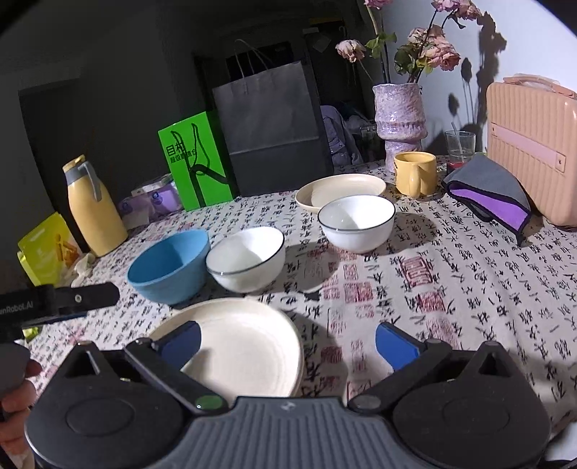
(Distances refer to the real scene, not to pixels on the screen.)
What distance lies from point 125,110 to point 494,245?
11.386 ft

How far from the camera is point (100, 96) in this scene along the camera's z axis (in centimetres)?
215.9

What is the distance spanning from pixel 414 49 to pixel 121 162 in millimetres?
3308

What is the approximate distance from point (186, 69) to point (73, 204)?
310.9 centimetres

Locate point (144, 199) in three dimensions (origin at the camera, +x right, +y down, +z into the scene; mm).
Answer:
(-493, -209, 803)

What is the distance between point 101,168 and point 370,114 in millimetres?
3268

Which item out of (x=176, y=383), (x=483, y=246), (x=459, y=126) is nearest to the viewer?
(x=176, y=383)

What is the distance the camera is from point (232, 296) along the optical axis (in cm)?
39.2

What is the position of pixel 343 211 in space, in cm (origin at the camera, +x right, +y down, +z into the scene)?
(9.0, -8.3, 44.0)

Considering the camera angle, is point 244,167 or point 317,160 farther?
point 244,167

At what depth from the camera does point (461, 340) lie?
0.761 ft

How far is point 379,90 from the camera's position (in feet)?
1.793

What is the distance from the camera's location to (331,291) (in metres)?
0.344

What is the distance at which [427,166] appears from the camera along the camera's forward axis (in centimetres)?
47.7

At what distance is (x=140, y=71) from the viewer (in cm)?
212.8

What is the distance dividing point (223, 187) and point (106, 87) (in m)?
3.037

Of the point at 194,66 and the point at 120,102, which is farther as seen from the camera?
the point at 194,66

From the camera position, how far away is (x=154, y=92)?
2.301m

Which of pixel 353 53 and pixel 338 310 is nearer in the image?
pixel 338 310

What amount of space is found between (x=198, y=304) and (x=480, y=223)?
0.474 m

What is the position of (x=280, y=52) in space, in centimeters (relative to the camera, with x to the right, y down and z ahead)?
(-14.9, -341.3, 342.9)

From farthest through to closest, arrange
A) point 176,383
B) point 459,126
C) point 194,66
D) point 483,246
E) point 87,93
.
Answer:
point 194,66
point 87,93
point 459,126
point 483,246
point 176,383

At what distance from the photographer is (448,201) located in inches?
18.63
